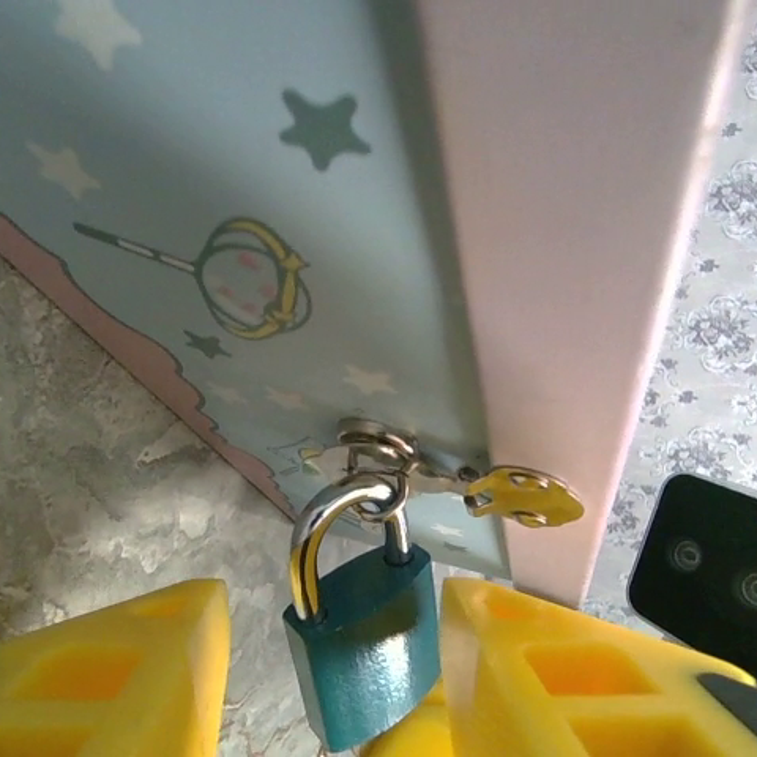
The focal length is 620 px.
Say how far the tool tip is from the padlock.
Estimated at 0.5 cm.
